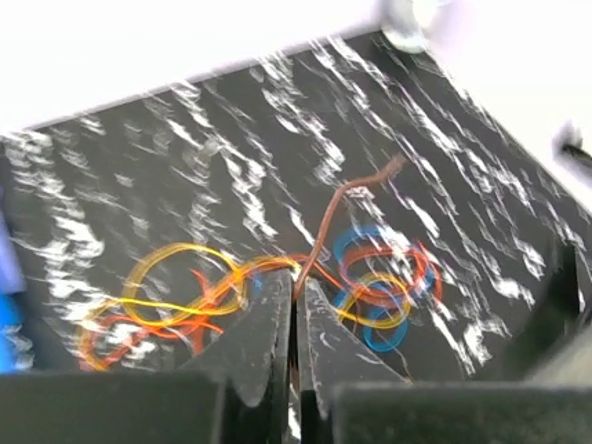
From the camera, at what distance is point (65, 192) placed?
0.633 m

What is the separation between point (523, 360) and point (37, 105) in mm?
622

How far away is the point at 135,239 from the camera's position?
60.6 centimetres

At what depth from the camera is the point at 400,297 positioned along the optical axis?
1.946ft

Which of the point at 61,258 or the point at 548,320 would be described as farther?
the point at 61,258

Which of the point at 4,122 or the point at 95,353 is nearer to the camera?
the point at 95,353

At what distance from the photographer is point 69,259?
0.584 metres

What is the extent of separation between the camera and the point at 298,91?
767 mm

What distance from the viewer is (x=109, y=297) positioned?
563 millimetres

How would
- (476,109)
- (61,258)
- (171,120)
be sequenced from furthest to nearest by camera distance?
(476,109) → (171,120) → (61,258)

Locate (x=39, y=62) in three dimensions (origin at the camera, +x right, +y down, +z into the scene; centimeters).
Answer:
(-29.6, -18.4, 62.1)

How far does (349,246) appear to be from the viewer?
625 millimetres

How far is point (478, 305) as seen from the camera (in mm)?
596

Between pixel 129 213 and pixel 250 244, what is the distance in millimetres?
146

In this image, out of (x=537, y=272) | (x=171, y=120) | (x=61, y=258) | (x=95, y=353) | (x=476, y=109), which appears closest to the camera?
(x=95, y=353)

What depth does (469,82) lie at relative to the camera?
81.4cm

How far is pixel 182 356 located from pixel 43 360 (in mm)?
132

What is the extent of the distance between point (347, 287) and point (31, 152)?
0.418 m

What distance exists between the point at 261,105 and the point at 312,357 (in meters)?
0.682

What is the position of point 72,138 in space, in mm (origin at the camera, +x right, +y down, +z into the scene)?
(-281, -105, 680)

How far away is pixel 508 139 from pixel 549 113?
0.068m

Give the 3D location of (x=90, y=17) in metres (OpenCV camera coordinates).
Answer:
(-0.234, -0.233, 0.612)

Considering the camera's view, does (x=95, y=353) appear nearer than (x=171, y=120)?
Yes
